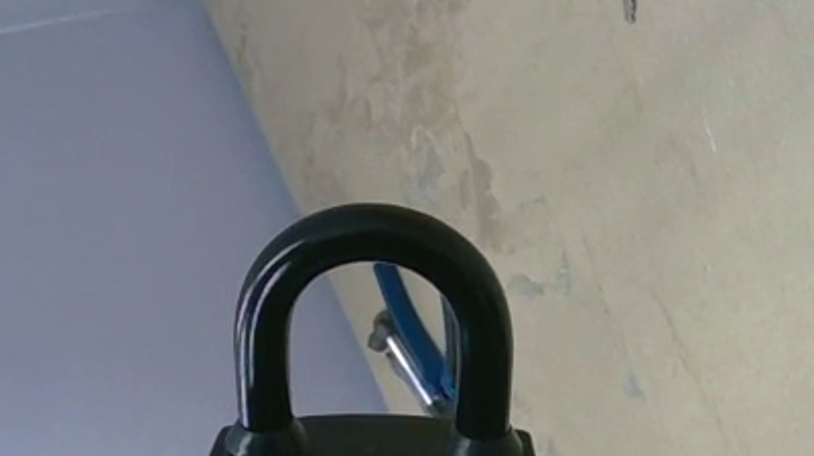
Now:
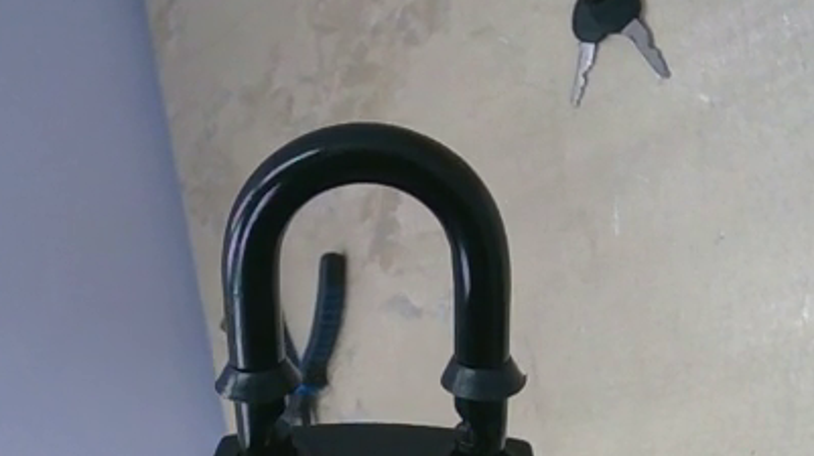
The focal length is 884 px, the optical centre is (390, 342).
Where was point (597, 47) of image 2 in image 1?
out of view
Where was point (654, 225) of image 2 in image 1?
[753, 130]
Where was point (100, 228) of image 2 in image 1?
[237, 279]
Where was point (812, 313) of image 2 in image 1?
out of view
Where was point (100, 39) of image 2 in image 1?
[194, 99]
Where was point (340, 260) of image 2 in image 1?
hidden
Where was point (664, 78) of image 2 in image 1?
out of view
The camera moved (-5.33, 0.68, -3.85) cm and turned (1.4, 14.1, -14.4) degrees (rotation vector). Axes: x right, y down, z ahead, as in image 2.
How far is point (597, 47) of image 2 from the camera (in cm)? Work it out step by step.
Same point in image 1: out of view, so can't triangulate
Depth ≈ 42.8 cm
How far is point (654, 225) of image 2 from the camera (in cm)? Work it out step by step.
Same point in image 1: (753, 130)
Lens distortion: small
Corrected for the turn = (753, 130) rotated by (-1.4, -14.1, 14.4) degrees = (553, 230)
Shift in x = 553 − 654 = -101 px
Pixels from centre = 553 − 390 = 163 px
Depth = (focal length × move right − pixels from centre × move ahead) / shift = (884 × (-5.33) − 163 × (-3.85)) / (-101) = (-4711.72 − (-627.55)) / (-101) = -4084.17 / (-101) = 40.4 cm
